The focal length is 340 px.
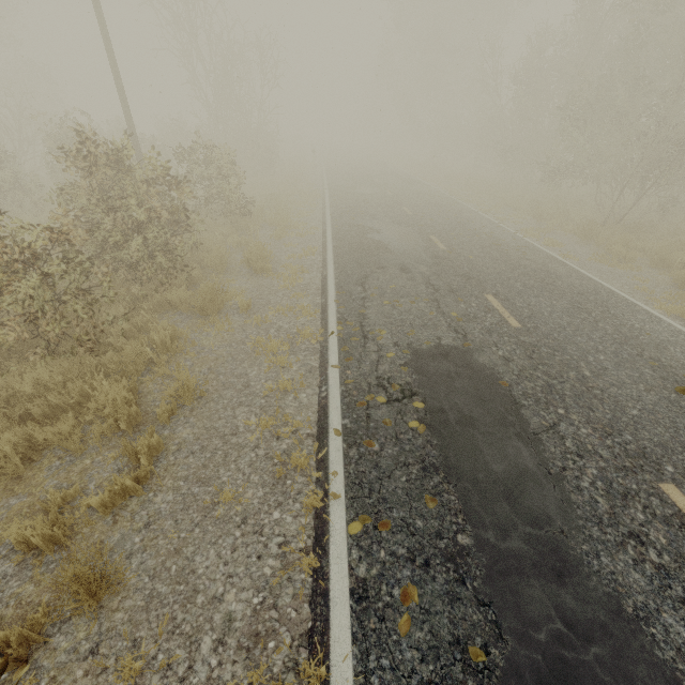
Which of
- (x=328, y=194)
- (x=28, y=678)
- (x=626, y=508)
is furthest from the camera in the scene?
(x=328, y=194)

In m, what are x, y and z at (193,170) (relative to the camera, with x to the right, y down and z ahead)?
(-5.69, -6.54, 13.05)

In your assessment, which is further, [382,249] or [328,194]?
[328,194]

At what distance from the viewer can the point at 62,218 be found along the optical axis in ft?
19.4

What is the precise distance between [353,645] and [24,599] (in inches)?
115

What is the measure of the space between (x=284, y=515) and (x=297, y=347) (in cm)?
328

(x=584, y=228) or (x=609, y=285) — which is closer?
(x=609, y=285)

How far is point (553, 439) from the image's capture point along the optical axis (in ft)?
14.2

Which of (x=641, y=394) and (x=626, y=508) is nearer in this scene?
(x=626, y=508)

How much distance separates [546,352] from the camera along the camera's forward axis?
5.98 metres

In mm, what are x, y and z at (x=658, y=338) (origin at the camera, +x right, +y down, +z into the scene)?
(6107, -72, 6613)

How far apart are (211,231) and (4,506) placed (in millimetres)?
10758

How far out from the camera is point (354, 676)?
2512 mm

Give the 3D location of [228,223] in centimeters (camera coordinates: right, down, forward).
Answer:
(-449, -470, 1350)

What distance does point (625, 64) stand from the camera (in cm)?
1627

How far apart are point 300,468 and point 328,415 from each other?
2.84 feet

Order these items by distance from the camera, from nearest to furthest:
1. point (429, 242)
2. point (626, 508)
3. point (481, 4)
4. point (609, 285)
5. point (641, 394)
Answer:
point (626, 508) → point (641, 394) → point (609, 285) → point (429, 242) → point (481, 4)

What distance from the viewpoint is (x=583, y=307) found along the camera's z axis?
300 inches

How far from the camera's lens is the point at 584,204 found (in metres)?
18.2

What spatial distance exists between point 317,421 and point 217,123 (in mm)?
26934

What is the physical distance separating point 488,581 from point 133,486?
3.67 metres

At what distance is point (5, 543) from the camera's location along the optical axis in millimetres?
3428
